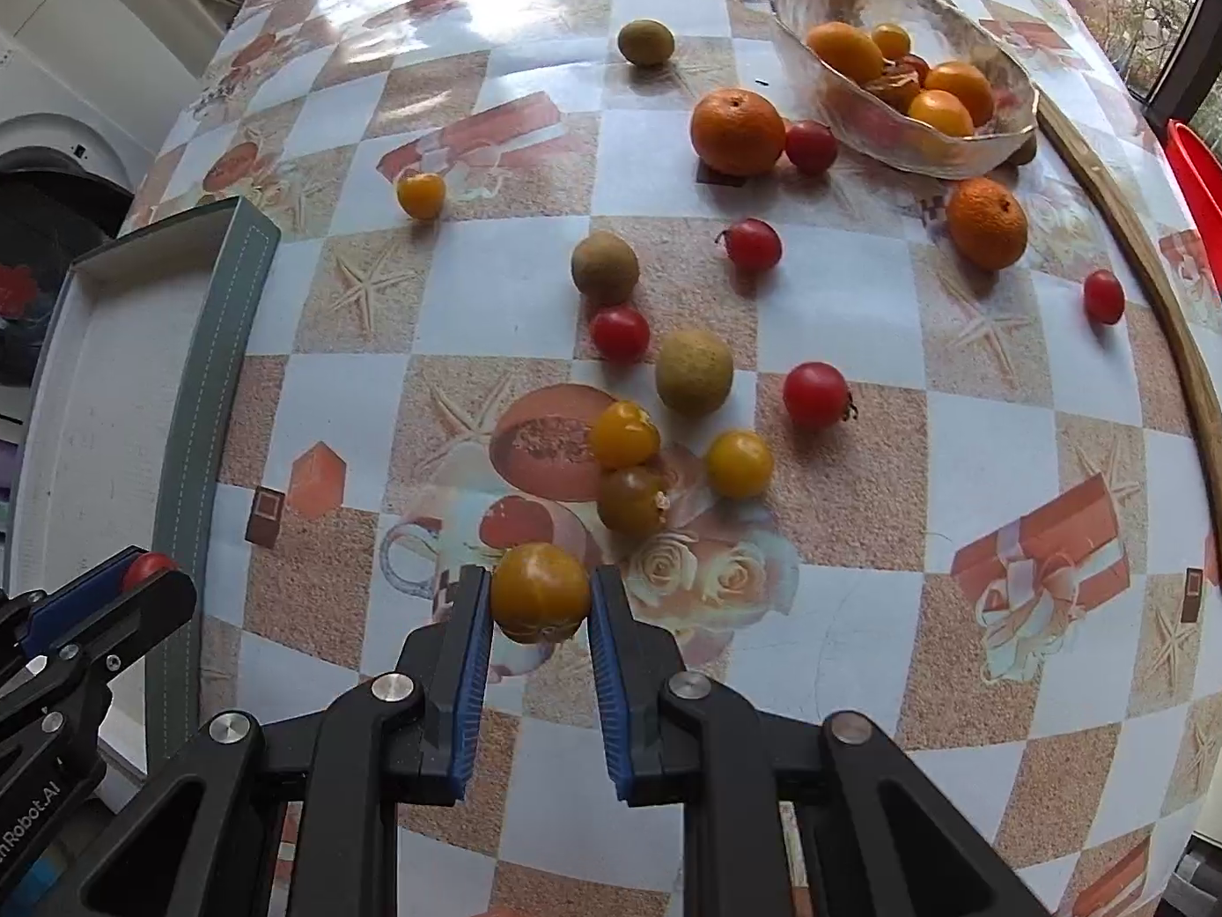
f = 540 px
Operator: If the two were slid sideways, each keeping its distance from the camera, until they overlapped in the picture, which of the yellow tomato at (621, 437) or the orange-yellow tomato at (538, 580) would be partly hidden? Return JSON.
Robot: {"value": "the yellow tomato"}
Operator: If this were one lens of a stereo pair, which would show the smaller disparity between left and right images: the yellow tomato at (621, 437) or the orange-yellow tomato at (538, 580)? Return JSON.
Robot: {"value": "the yellow tomato"}
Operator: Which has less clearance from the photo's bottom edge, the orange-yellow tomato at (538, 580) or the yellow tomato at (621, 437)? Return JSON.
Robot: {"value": "the orange-yellow tomato"}
